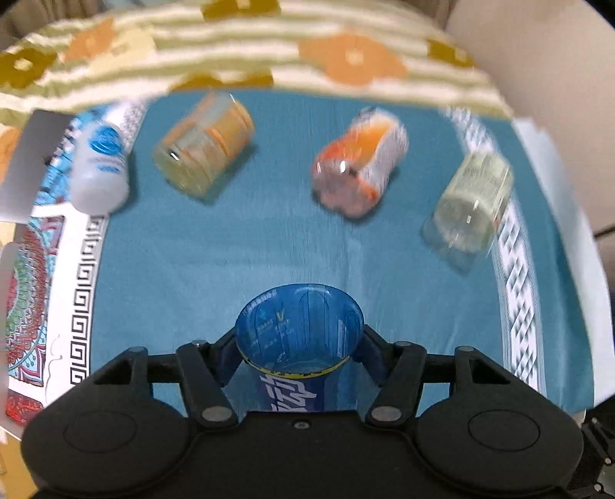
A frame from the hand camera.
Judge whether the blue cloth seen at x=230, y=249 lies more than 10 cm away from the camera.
yes
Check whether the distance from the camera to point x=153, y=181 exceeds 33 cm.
no
